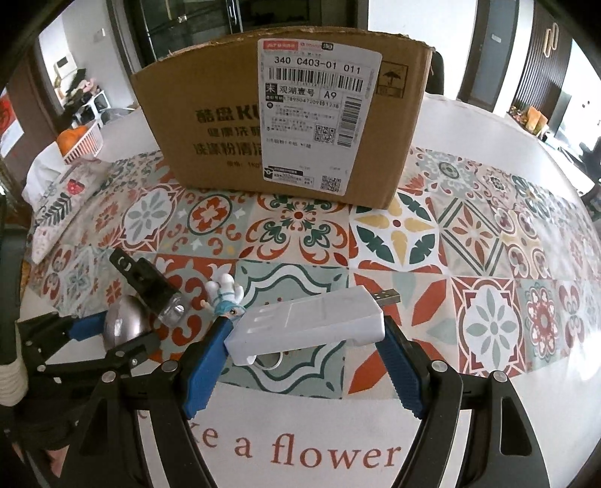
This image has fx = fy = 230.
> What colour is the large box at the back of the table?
The box is brown.
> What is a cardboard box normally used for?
Packing, storing or shipping goods
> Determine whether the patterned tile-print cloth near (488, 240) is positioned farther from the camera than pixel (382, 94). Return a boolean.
true
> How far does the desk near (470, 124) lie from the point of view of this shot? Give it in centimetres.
32.4 centimetres
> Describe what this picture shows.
A gripper with blue pads holds a white device above a table with a tile-patterned covering, with a labelled box and a few small items nearby.
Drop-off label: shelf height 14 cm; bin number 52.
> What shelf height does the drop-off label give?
14 cm
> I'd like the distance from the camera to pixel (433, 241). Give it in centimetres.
19.2 centimetres
